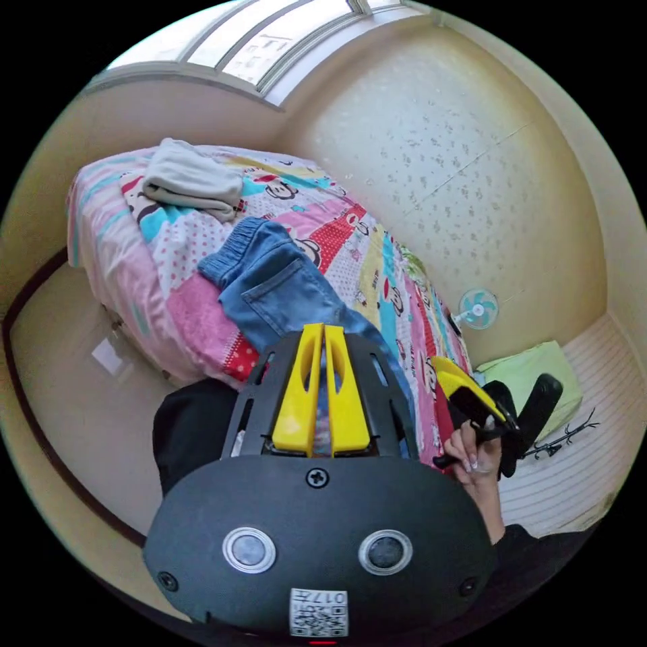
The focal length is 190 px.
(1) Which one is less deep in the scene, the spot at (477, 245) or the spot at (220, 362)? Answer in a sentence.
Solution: The spot at (220, 362) is nearer the lens.
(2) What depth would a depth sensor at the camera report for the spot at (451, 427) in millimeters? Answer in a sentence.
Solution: I'd say 454 mm.
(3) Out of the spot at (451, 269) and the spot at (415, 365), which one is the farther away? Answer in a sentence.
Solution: My answer is the spot at (451, 269).
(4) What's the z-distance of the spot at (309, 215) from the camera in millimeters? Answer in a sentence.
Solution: The depth is 568 mm.
